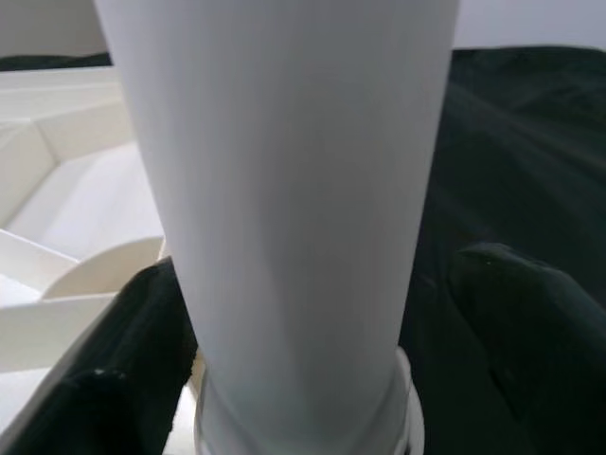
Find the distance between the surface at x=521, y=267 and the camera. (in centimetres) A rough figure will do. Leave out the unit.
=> 8
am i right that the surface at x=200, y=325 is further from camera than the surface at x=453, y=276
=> No.
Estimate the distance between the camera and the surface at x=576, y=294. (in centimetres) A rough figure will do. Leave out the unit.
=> 7
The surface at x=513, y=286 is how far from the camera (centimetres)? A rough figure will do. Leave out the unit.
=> 7
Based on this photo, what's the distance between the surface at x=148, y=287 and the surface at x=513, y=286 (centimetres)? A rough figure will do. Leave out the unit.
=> 7
